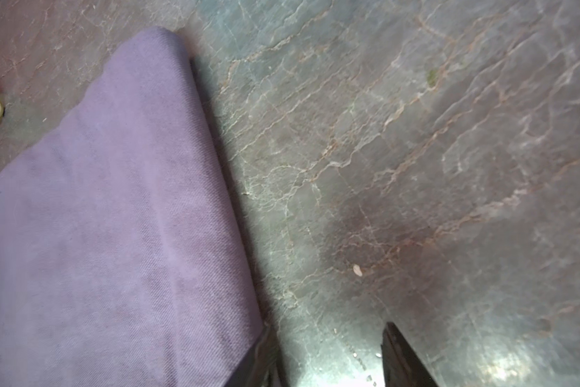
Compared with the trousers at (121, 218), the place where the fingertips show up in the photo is lower.
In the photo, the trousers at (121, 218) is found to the left of the gripper.
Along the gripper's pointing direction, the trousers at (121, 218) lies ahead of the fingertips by 3 in.
